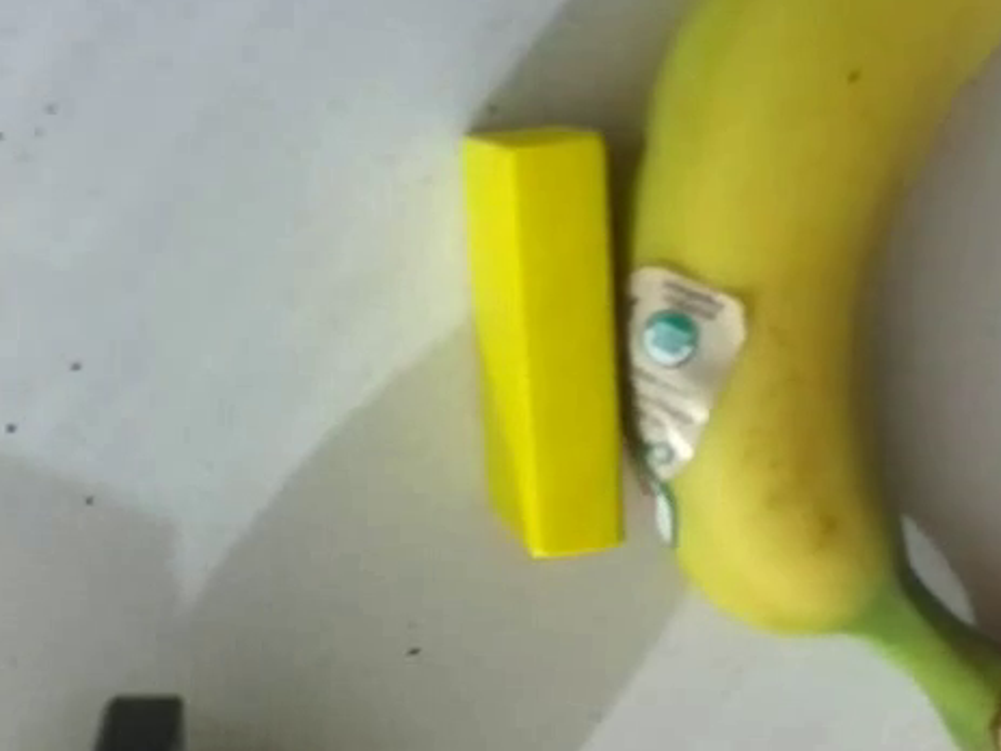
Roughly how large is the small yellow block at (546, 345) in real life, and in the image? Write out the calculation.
Actual span: about 6.2 cm
Edges: (532, 130), (561, 555)
Apparent span = sqrt((561 - 532)^2 + (555 - 130)^2) = 426 px
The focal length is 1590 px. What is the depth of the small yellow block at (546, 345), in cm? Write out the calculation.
Depth = focal length * actual span / apparent span = 1590 * 6.2 / 426 = 23.1 cm
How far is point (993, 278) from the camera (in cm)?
26.2
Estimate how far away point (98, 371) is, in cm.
24.7
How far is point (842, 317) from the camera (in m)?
0.230
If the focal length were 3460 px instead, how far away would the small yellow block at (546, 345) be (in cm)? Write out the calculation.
Depth = focal length * actual span / apparent span = 3460 * 6.2 / 426 = 50.4 cm
